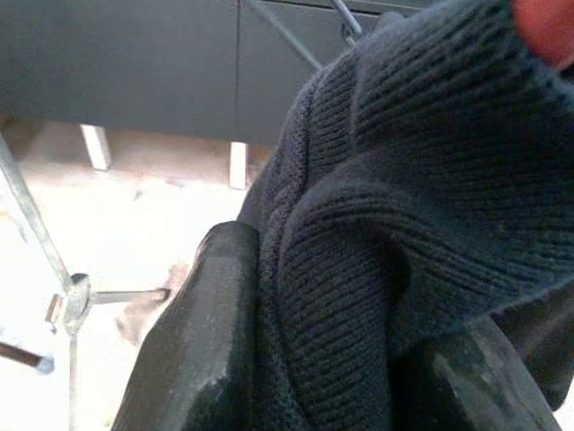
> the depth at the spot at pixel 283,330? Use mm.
63 millimeters
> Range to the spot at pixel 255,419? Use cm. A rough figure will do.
6 centimeters
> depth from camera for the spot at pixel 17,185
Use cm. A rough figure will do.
40 centimeters
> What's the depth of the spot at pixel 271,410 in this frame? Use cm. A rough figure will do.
6 centimeters
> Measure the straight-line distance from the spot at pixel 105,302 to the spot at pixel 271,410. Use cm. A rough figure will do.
63 centimeters
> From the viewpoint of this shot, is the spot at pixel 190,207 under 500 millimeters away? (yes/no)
no
